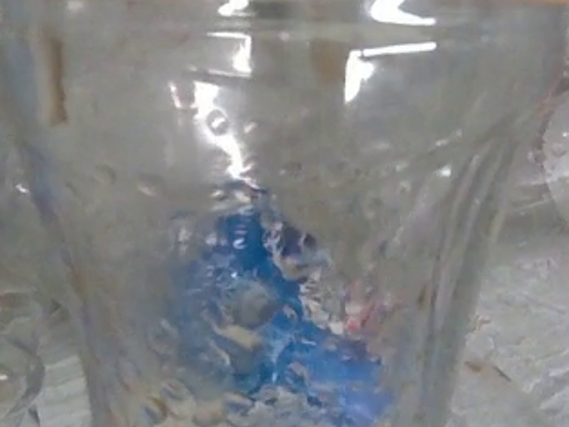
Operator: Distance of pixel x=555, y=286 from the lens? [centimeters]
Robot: 29.7
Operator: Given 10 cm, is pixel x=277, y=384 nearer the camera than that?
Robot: Yes.
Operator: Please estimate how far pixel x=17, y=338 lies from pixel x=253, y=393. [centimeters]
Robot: 13.3
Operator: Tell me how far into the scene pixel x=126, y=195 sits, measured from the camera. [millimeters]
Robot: 64
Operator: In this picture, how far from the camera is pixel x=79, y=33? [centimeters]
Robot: 6.0
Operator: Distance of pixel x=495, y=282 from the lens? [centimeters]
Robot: 28.9
